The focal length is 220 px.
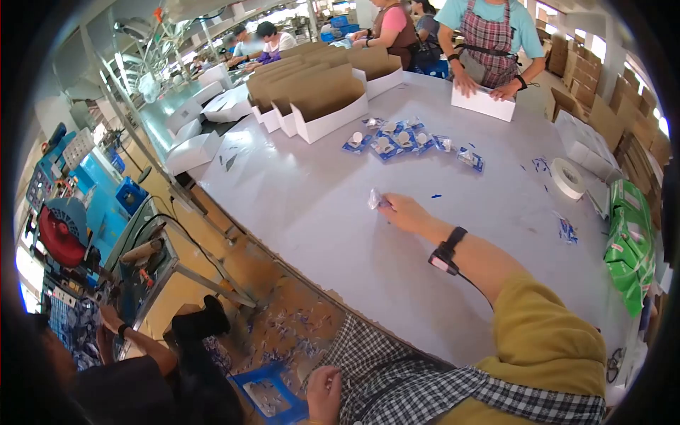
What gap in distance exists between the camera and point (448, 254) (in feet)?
1.198

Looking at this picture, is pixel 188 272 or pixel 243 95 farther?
pixel 243 95

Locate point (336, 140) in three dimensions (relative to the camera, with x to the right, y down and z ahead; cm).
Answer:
(-3.7, -25.3, 73.2)

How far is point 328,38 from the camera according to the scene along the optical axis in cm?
402.6

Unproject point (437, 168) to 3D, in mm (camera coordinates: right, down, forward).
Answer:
(267, -132, 598)

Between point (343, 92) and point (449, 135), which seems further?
point (343, 92)

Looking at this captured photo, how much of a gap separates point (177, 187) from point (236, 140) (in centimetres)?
38.6

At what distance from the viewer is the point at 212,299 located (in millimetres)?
1032

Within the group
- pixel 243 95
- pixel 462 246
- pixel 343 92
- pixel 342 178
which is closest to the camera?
pixel 462 246

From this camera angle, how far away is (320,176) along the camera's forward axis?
0.664m

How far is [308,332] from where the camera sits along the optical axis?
1038 mm

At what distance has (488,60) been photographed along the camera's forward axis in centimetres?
65.2

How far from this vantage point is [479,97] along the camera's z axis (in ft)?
2.217

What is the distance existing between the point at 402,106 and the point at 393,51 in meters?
0.799

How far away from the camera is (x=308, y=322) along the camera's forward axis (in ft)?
3.501

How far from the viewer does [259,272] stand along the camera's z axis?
1.263m

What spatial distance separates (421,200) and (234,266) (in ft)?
4.146

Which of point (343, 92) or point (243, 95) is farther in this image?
point (243, 95)

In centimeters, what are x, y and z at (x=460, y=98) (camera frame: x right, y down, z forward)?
(46.5, -47.2, 71.7)

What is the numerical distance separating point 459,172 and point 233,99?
1198mm

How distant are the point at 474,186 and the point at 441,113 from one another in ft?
1.264

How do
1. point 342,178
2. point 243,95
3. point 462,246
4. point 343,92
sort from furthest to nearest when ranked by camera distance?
1. point 243,95
2. point 343,92
3. point 342,178
4. point 462,246

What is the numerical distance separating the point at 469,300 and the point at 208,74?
1977mm
